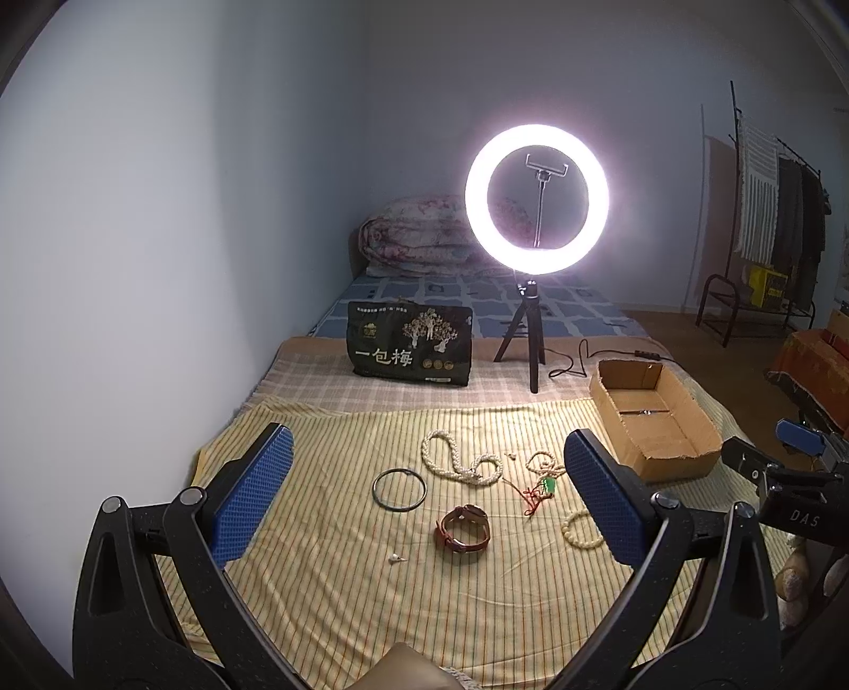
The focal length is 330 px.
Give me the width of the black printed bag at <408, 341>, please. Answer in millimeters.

About 144 millimeters.

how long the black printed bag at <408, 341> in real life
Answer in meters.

About 0.237 meters.

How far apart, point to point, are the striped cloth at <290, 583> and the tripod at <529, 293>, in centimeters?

About 58.0 centimeters.

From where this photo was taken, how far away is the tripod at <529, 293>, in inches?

About 22.8 inches.

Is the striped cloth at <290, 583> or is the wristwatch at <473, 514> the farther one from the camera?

The wristwatch.

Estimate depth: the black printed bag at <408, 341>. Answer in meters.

About 0.602 meters.

